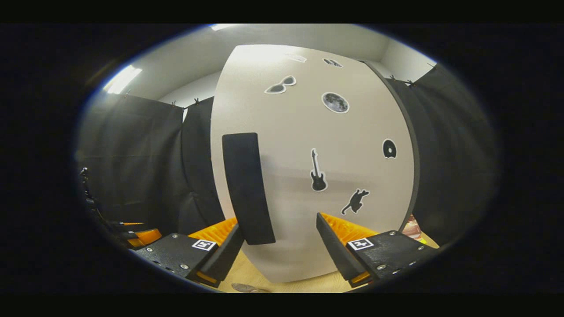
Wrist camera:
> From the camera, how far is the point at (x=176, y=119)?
93.3 cm.
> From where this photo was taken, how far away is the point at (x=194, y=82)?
155.9 cm.
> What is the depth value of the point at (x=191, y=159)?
103.0 cm.
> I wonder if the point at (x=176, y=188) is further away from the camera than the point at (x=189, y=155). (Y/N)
N.
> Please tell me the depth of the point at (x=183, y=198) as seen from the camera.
83.0 cm.
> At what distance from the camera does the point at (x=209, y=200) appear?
105.3 cm.
